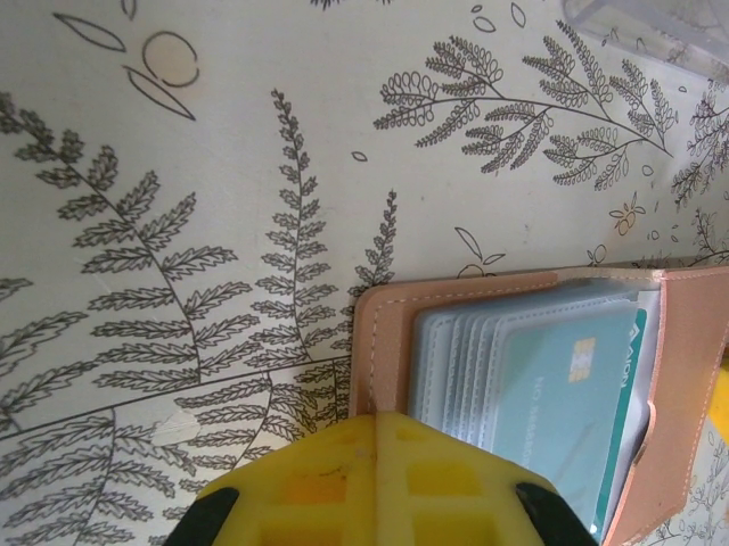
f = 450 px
Operator: Work out how far the point at 276,182 is from the camera's viewpoint. Round it. Tell me briefly.
Robot: Its depth is about 7 centimeters.
Operator: Estimate the distance from the camera to the point at 679,121. Round it. Tell me briefly.
Robot: Its depth is about 14 centimeters.
Operator: How far does the camera sit from the point at 216,502? Round it. Tell me briefly.
Robot: Around 6 centimeters.
Operator: Estimate the real-world distance between the point at 570,205 and the point at 276,182. Round it. Tell me briefly.
Robot: Around 8 centimeters, point to point.
Operator: From the camera, how far is the point at 596,284? Round it. Tell me briefly.
Robot: Around 12 centimeters.
Operator: Tell me how much more distant the point at 570,205 is than the point at 336,98. Round it. Tell me briefly.
Robot: My estimate is 4 centimeters.
Operator: How far does the point at 168,296 lie from the point of view of this shot? Round it. Tell me briefly.
Robot: Roughly 7 centimeters from the viewpoint.
Operator: What is the true 3D distance from the point at 168,296 to the point at 679,121? Round it. Tell me briefly.
Robot: ~15 centimeters
